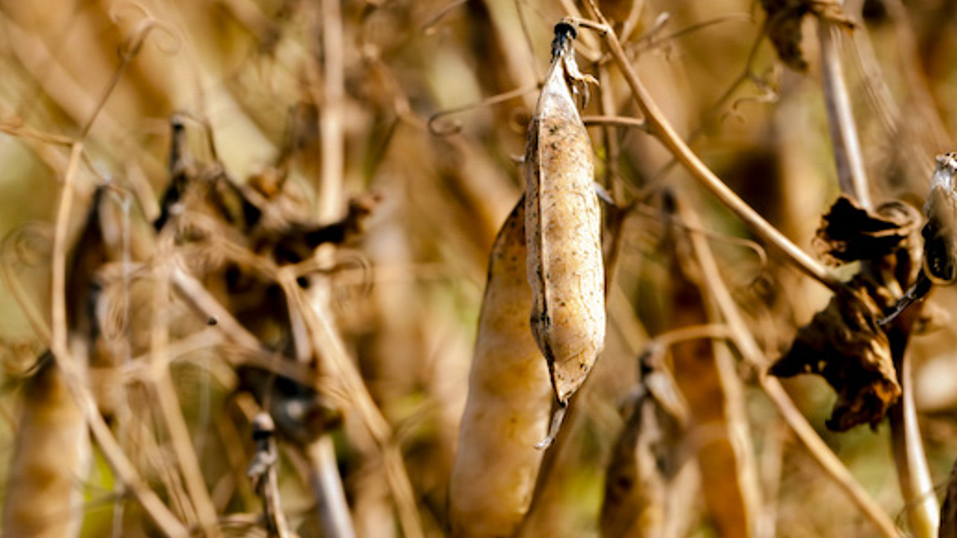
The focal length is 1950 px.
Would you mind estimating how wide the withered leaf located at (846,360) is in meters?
about 0.017 meters
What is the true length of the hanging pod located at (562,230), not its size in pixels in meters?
about 0.048 meters
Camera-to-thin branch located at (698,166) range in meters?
about 0.250 meters
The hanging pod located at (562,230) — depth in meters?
about 0.231 meters
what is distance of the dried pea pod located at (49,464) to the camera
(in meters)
about 0.313 meters
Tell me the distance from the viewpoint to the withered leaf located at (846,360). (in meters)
about 0.258 meters
